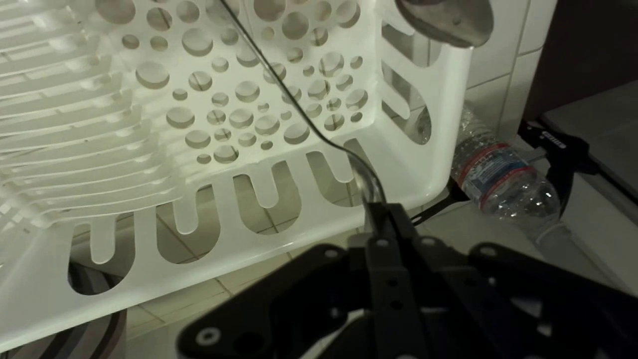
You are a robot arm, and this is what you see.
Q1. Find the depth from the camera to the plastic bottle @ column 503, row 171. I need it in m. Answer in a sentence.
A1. The camera sees the plastic bottle @ column 503, row 171 at a depth of 0.345 m.

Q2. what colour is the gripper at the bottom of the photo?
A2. the gripper is black.

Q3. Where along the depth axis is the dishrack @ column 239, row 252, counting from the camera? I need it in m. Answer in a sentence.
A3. The dishrack @ column 239, row 252 is at a depth of 0.330 m.

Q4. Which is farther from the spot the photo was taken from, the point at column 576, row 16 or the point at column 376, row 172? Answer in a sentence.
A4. Of the point at column 576, row 16 and the point at column 376, row 172, the one sitting further away is the point at column 576, row 16.

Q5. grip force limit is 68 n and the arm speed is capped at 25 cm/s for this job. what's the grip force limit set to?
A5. the grip force limit is 68 n.

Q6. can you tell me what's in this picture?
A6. a black gripper is holding a thin metal utensil over a plastic rack with round holes in its base, with a clear bottle lying off to the right.

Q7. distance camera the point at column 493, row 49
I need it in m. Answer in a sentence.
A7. The scene depth at the point at column 493, row 49 is 0.401 m.

